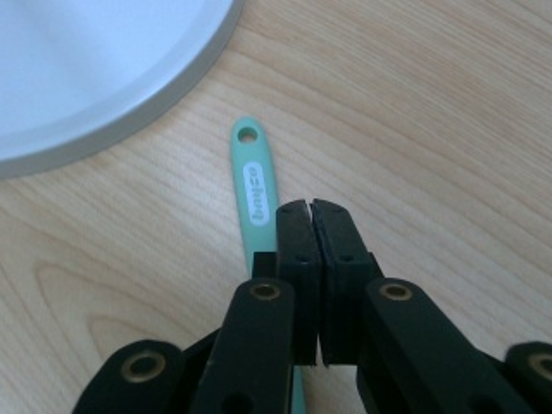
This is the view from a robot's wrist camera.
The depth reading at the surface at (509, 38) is 16 cm.
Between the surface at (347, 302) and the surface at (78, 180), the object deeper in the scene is the surface at (78, 180).
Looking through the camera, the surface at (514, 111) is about 15 cm away.
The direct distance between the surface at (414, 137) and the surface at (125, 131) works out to 11 cm.
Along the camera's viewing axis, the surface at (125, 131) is 15 cm out.
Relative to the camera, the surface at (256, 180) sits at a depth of 14 cm.
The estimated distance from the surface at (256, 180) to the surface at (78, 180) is 7 cm.
